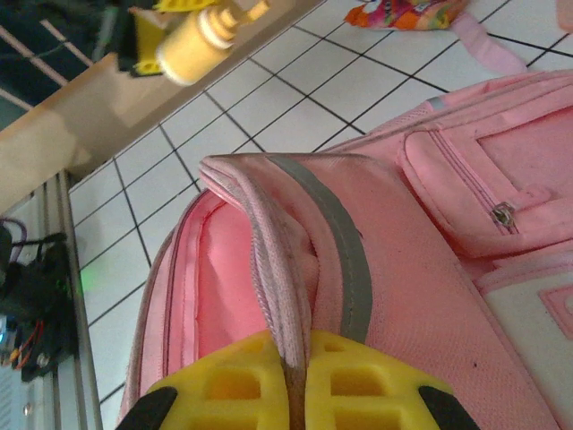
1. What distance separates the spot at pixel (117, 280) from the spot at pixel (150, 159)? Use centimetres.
21.7cm
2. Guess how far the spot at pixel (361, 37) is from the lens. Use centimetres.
53.0cm
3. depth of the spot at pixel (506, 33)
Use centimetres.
41.6cm
